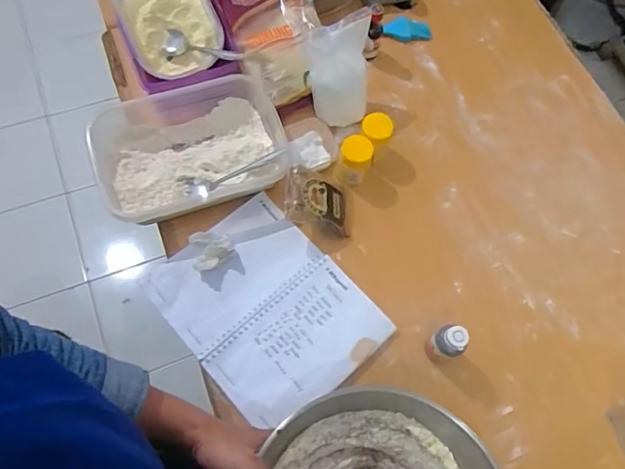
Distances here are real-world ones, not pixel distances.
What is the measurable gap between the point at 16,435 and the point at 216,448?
23.2 centimetres

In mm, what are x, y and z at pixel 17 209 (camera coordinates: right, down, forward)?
(-856, -71, 1442)

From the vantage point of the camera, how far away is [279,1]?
732 mm

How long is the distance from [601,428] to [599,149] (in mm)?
409

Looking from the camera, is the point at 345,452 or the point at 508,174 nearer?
the point at 345,452

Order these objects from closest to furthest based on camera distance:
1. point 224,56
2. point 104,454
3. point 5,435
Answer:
point 5,435
point 104,454
point 224,56

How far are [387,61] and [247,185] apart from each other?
331 millimetres

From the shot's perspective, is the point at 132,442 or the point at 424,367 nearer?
the point at 132,442

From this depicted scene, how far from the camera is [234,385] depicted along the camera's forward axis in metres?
0.595

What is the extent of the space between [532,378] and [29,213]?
4.594 ft

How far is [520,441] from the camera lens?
0.600 m

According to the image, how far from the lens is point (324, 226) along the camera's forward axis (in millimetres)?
672

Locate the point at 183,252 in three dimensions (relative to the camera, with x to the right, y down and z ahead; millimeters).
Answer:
(-169, 23, 654)

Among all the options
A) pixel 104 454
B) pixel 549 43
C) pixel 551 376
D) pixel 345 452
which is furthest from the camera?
pixel 549 43

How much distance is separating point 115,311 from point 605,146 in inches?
47.58

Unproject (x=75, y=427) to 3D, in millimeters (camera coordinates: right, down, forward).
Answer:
(-147, 120, 309)

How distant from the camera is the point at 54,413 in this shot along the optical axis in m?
0.302

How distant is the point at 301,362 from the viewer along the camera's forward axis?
0.608 metres

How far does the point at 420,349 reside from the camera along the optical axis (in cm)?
62.8

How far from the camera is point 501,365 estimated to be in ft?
2.035

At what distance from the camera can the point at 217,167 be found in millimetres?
703

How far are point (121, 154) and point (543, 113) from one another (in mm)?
644

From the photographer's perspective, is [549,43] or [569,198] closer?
[569,198]
